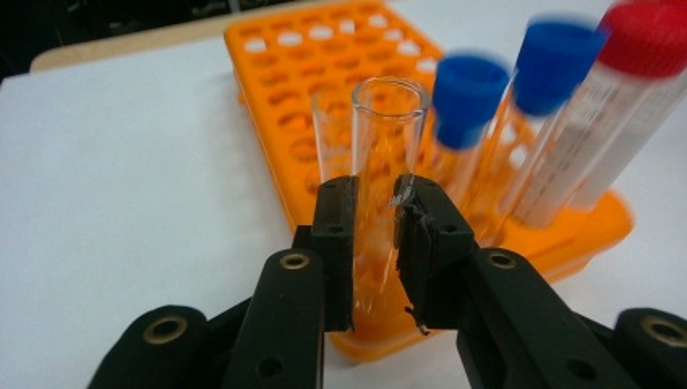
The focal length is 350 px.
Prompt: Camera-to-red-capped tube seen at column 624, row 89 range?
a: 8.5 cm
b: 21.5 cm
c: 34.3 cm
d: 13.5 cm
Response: a

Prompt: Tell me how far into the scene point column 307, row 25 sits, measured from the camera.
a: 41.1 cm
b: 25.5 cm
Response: b

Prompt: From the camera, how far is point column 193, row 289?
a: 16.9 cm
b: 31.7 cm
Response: a

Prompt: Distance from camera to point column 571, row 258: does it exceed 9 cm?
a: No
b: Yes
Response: b

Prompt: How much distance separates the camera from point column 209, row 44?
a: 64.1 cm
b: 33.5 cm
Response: b

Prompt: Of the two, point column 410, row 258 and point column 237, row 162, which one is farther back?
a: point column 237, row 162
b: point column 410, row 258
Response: a

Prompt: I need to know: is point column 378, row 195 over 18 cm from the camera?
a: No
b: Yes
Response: a

